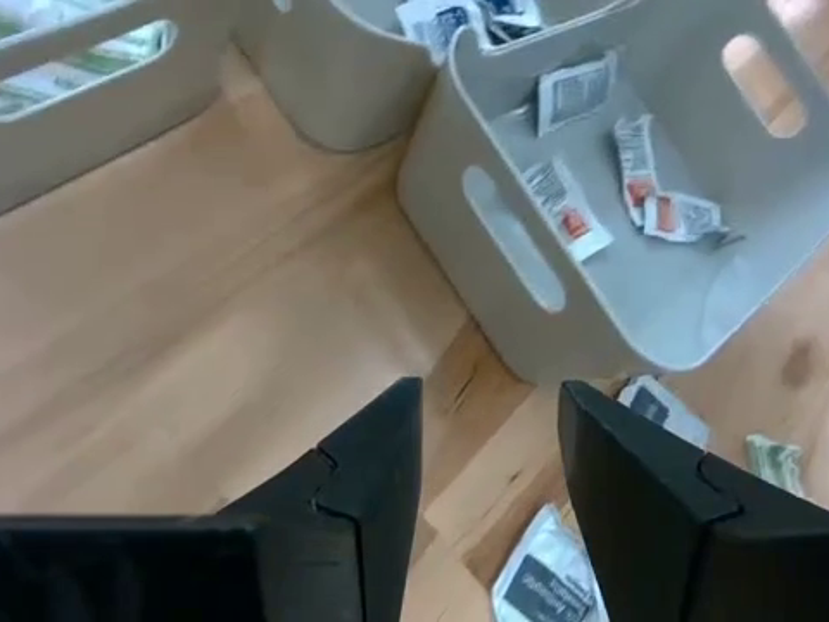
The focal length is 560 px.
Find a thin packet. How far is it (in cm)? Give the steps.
Location: (550, 180)
Endpoints: (538, 164), (595, 253)
Apparent size = sqrt((595 - 538)^2 + (253 - 164)^2) = 106 px
True size ≈ 5.4 cm
Depth = focal length * true size / apparent size = 560 * 5.4 / 106 = 28.5 cm
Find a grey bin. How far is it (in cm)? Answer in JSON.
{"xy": [638, 310], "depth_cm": 28.1}
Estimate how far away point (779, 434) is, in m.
0.303
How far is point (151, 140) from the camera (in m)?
0.216
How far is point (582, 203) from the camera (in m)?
0.289
